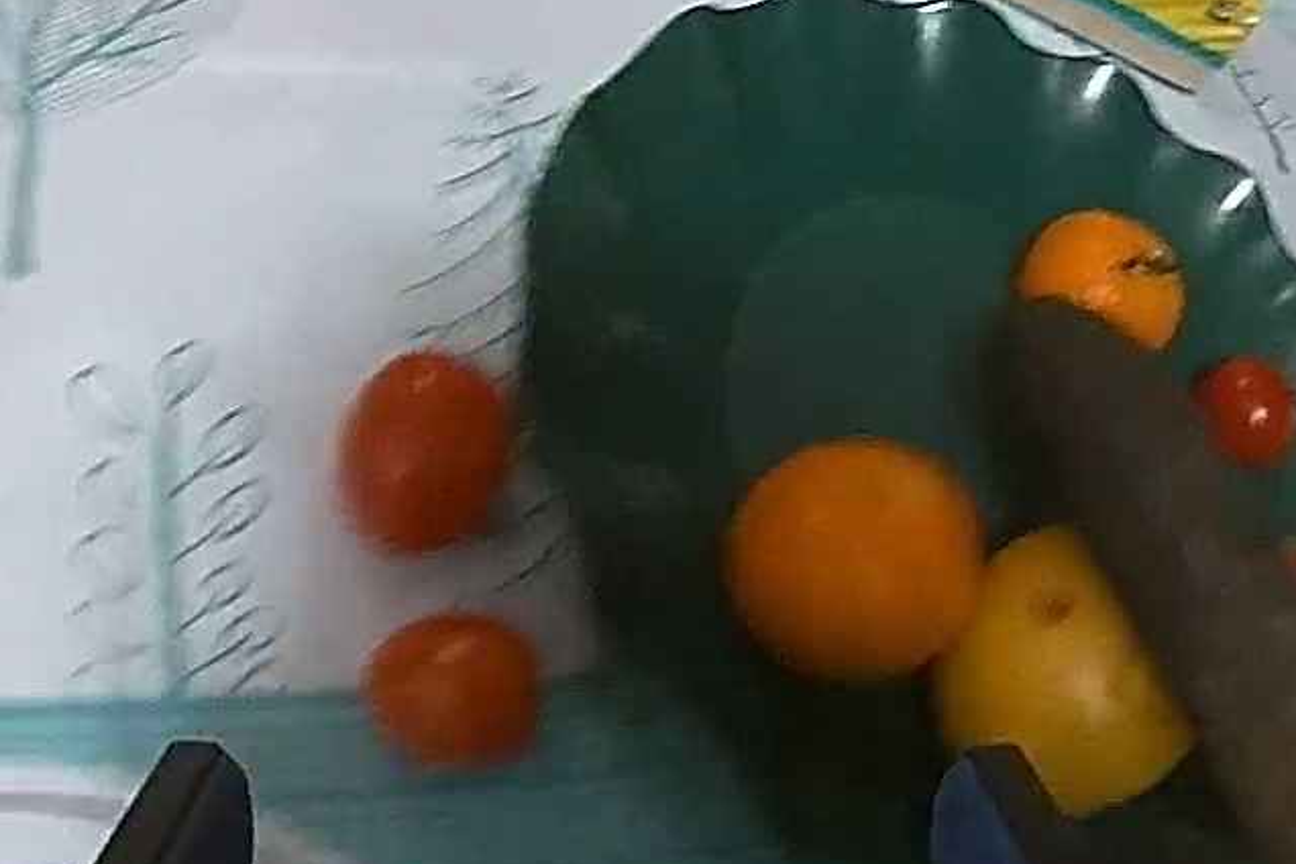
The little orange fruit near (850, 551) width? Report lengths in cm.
~4.7 centimeters.
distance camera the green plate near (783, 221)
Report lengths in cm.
~29.2 centimeters.
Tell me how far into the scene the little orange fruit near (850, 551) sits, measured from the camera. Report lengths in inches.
~8.4 inches.
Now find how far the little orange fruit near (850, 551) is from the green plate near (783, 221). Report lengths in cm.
~10.5 centimeters.
